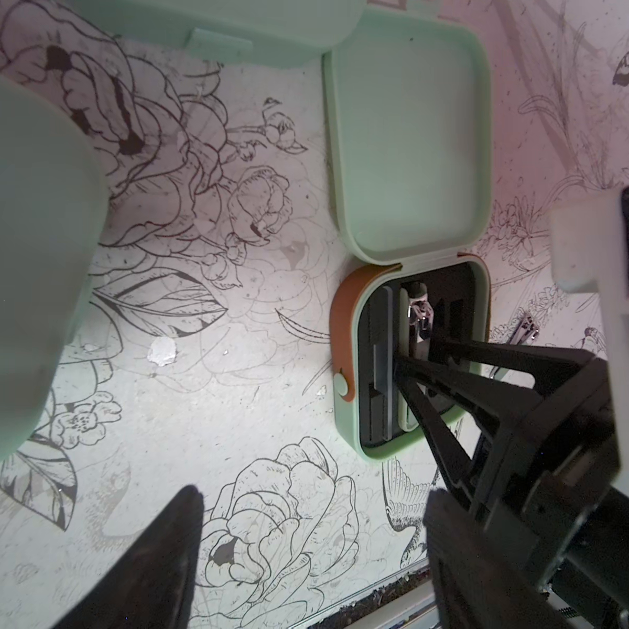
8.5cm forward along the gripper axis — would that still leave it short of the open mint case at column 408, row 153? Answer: Yes.
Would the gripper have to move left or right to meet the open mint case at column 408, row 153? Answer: right
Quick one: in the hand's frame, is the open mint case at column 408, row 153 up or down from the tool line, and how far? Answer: 7.3cm up.
